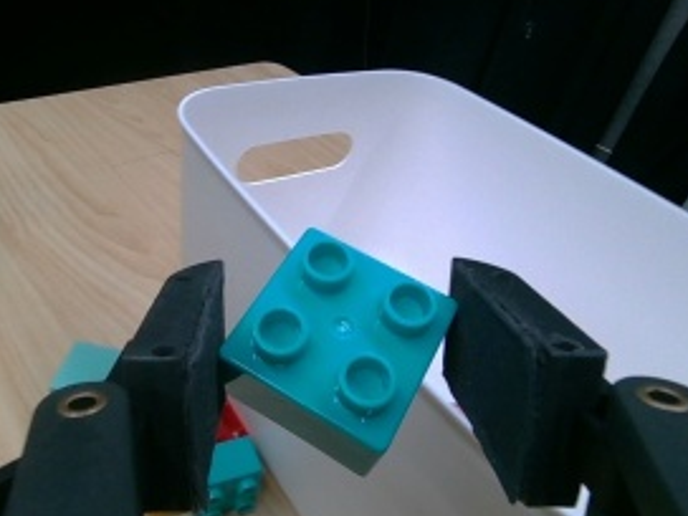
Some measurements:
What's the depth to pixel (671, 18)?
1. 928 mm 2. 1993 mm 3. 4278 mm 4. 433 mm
2.
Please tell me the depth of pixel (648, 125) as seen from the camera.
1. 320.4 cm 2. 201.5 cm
2.
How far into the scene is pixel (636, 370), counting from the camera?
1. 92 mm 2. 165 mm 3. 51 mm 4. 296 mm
4.
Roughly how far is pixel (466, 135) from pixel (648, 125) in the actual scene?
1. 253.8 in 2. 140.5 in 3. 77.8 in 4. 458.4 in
3.
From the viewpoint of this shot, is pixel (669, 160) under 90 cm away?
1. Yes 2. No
2.
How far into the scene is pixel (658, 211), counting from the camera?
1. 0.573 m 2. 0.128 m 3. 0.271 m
3.
